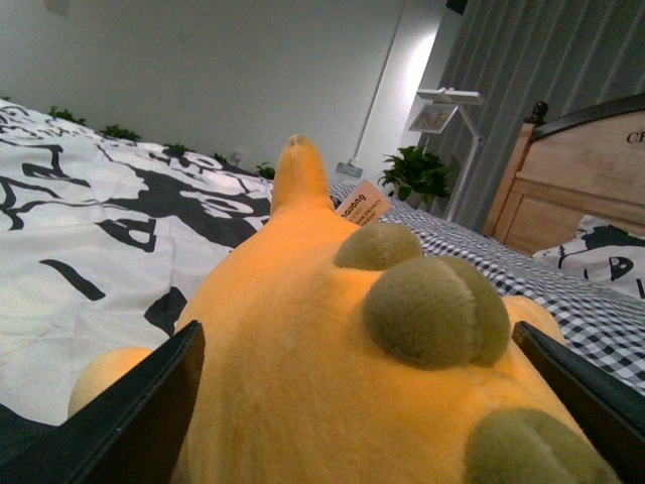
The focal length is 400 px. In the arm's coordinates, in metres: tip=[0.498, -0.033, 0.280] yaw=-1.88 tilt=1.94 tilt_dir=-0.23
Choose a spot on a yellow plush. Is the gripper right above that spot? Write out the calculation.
Yellow plush: at (282, 304)
Spot straight below the gripper: (354, 336)
Offset right in the image ~ -0.019 m
Offset up in the image ~ -0.003 m
Image right, in the arm's axes = (cos(yaw), sin(yaw)) = (cos(-1.88), sin(-1.88)) = (-0.304, -0.953)
Image up, in the arm's axes = (-sin(yaw), cos(yaw)) = (0.953, -0.304)
Move = offset right * image right + offset up * image up = -0.019 * (-0.304, -0.953) + (-0.003) * (0.953, -0.304) = (0.003, 0.019) m
New position = tip + move = (0.498, -0.033) + (0.003, 0.019) = (0.501, -0.014) m
Distance to move = sqrt(0.003**2 + 0.019**2) = 0.019 m
Lined up (within 0.02 m)? 0.019 < 0.02, so yes
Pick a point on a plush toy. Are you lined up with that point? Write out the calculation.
Plush toy: at (303, 343)
Spot straight below the gripper: (354, 336)
Offset right in the image ~ -0.012 m
Offset up in the image ~ -0.018 m
Image right, in the arm's axes = (cos(yaw), sin(yaw)) = (cos(-1.88), sin(-1.88)) = (-0.304, -0.953)
Image up, in the arm's axes = (-sin(yaw), cos(yaw)) = (0.953, -0.304)
Move = offset right * image right + offset up * image up = -0.012 * (-0.304, -0.953) + (-0.018) * (0.953, -0.304) = (-0.014, 0.017) m
New position = tip + move = (0.498, -0.033) + (-0.014, 0.017) = (0.484, -0.016) m
Distance to move = sqrt((-0.014)**2 + 0.017**2) = 0.022 m
Lined up (within 0.02 m)? 0.022 >= 0.02, so no
